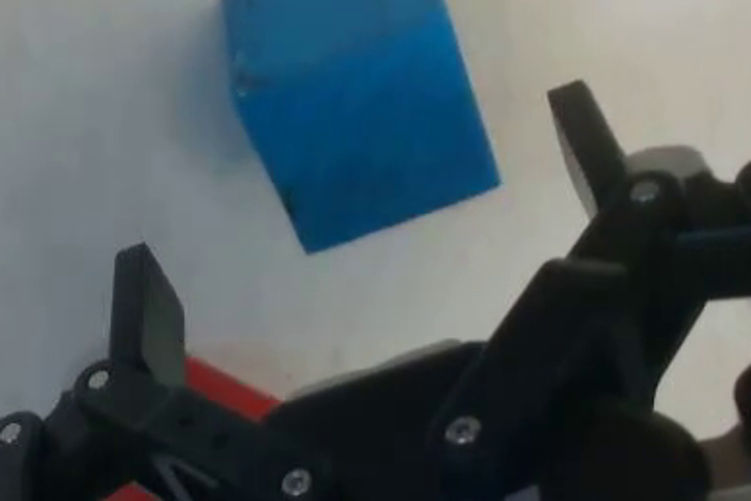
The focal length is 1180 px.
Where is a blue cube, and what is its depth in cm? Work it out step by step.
Pixel: (348, 74)
Endpoints: (245, 126), (458, 49)
Size in the image = √((458 - 245)² + (126 - 49)²) = 226 px
Actual size ≈ 4.8 cm
Distance = focal length · actual size / size in the image = 1180 · 4.8 / 226 = 25.1 cm
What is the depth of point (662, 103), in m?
0.32
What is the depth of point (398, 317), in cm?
36.9
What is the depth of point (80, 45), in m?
0.30
